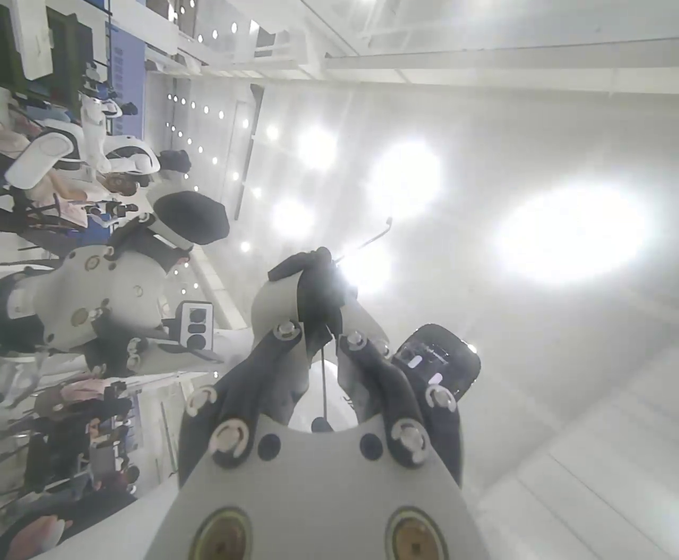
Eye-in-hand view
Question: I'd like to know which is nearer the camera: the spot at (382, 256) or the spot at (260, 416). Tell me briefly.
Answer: The spot at (260, 416).

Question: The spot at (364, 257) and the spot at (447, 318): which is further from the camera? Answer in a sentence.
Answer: The spot at (364, 257) is more distant.

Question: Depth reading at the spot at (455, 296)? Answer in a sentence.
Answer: That's 10.6 ft.

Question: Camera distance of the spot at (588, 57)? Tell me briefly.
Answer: Maybe 7.6 ft.

